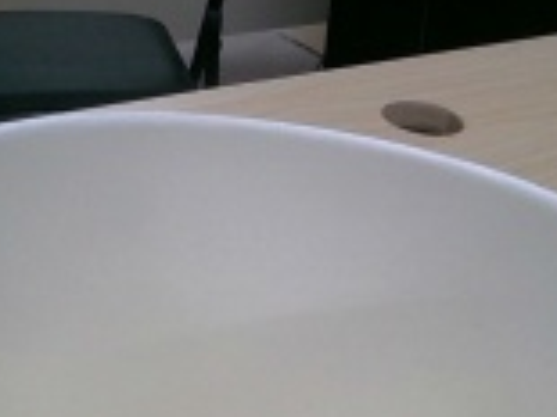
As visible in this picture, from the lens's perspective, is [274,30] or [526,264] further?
[274,30]

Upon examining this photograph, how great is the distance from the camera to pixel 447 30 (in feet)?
5.304

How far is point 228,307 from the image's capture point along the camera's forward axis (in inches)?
4.27

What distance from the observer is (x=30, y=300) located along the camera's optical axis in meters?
0.091

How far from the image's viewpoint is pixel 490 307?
9.9 cm

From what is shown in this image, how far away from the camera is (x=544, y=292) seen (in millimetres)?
95

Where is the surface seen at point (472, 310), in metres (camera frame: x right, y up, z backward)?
(0.023, -0.013, -0.100)

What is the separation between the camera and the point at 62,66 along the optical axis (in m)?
1.084

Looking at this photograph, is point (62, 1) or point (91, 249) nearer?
point (91, 249)

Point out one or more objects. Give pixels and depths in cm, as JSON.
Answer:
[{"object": "cup", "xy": [303, 372], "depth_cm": 10.7}]

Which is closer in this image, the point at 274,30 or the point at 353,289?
the point at 353,289

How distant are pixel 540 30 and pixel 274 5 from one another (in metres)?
0.599

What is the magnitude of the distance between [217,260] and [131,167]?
0.70 inches

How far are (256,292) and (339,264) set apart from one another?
1.2 cm

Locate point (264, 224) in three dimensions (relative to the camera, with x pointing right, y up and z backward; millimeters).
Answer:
(-2, -2, -110)

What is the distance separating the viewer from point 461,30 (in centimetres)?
159.3

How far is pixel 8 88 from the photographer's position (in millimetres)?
1004

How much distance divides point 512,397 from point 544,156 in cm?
39.4
